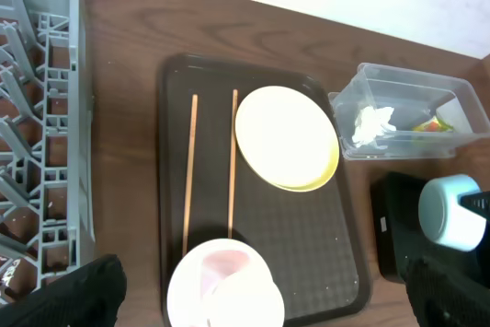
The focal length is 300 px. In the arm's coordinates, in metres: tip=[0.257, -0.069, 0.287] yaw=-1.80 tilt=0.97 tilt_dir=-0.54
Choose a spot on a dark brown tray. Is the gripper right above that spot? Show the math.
Dark brown tray: pixel (295, 225)
Going straight down, the gripper lands at: (157, 296)
Error right in the image ≈ 0.181 m
Error up in the image ≈ 0.101 m
Image right, in the arm's axes = (cos(yaw), sin(yaw)) = (cos(-1.80), sin(-1.80)) = (-0.227, -0.974)
Image up, in the arm's axes = (-sin(yaw), cos(yaw)) = (0.974, -0.227)
Move = error right × image right + error up × image up = 0.181 × (-0.227, -0.974) + 0.101 × (0.974, -0.227) = (0.057, -0.199) m
New position = tip + move = (0.257, -0.069) + (0.057, -0.199) = (0.314, -0.268) m
Length of the move = √(0.057² + (-0.199)²) = 0.207 m
Lined up (within 0.02 m)? 0.207 ≥ 0.02, so no
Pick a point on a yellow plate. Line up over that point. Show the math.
Yellow plate: pixel (285, 133)
Going straight down, the gripper lands at: (157, 296)
Error right in the image ≈ 0.163 m
Error up in the image ≈ 0.251 m
Image right, in the arm's axes = (cos(yaw), sin(yaw)) = (cos(-1.80), sin(-1.80)) = (-0.227, -0.974)
Image up, in the arm's axes = (-sin(yaw), cos(yaw)) = (0.974, -0.227)
Move = error right × image right + error up × image up = 0.163 × (-0.227, -0.974) + 0.251 × (0.974, -0.227) = (0.207, -0.216) m
New position = tip + move = (0.257, -0.069) + (0.207, -0.216) = (0.464, -0.285) m
Length of the move = √(0.207² + (-0.216)²) = 0.299 m
Already lined up (within 0.02 m)? 0.299 ≥ 0.02, so no
